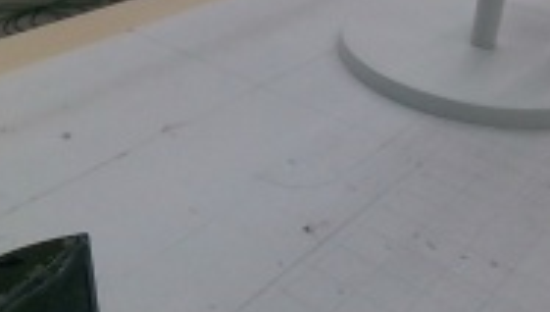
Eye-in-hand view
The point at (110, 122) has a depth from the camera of 0.388m.
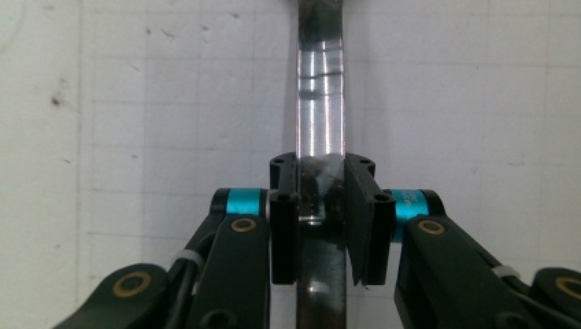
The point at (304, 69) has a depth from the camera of 0.099m.
